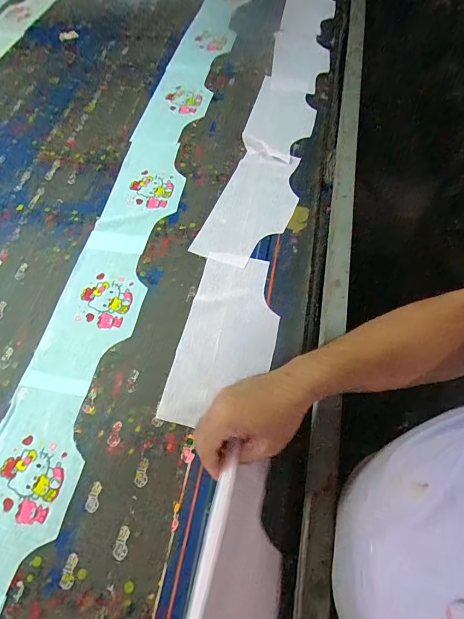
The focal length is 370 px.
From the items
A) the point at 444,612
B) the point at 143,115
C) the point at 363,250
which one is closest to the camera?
the point at 444,612

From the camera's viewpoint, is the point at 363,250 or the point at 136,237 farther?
the point at 363,250

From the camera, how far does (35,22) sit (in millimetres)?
1048

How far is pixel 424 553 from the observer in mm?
296

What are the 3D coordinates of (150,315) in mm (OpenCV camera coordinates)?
(-127, 10, 572)

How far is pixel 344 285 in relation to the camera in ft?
1.988

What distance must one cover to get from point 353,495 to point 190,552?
0.643 ft

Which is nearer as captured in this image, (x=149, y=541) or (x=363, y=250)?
(x=149, y=541)

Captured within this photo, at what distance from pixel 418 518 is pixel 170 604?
281 millimetres

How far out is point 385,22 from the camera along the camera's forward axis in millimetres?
319

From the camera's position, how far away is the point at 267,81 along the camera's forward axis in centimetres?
85.2

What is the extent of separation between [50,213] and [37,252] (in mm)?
89

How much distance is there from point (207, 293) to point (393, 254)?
0.857m

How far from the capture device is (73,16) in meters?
1.011

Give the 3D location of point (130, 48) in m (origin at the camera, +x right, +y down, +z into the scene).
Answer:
(-0.251, -0.647, 0.911)

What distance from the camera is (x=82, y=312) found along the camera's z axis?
0.578 metres

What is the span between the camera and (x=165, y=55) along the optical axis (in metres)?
0.883

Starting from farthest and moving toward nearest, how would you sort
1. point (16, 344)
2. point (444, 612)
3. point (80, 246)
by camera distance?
point (80, 246)
point (16, 344)
point (444, 612)

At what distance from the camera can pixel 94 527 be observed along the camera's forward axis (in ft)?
1.442

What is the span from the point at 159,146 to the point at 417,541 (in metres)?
0.754

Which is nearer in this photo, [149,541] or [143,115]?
[149,541]

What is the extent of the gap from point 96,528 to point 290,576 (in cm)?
23.3

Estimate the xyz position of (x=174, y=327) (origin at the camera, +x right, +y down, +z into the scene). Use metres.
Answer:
(-0.087, 0.027, 0.560)
